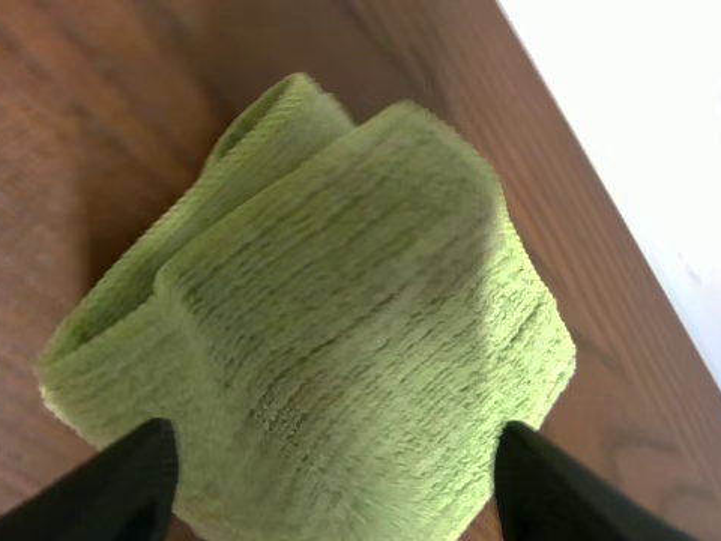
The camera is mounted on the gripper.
1. How far from the camera would you say the point at (x=496, y=131) is? Use centimeters. Number only.
22.4
2. Estimate the distance from the camera to the point at (x=78, y=313). Use centimeters. Number only.
11.1
3. What's the camera depth reading for the point at (x=116, y=136)? Use centimeters. Number only.
13.2
4. does the point at (x=17, y=202) sit closer to the lens than the point at (x=711, y=389) does
(yes/no)
Yes.
